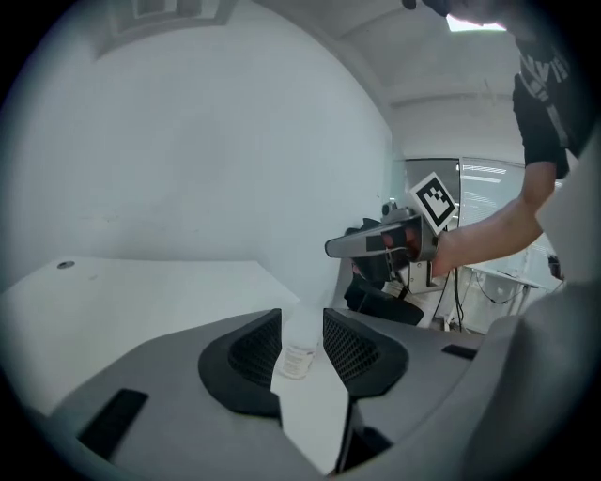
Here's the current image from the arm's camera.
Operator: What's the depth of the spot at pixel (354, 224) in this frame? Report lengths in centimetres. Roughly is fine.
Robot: 118 centimetres.
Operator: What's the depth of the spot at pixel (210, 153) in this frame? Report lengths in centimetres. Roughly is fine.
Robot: 45 centimetres.
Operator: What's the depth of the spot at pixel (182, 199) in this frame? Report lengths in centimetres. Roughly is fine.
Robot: 43 centimetres.
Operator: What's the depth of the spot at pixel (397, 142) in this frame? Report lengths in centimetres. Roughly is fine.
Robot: 174 centimetres.
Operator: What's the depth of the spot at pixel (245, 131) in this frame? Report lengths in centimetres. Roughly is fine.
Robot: 51 centimetres.
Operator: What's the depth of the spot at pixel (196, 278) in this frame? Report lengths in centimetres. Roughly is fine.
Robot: 35 centimetres.
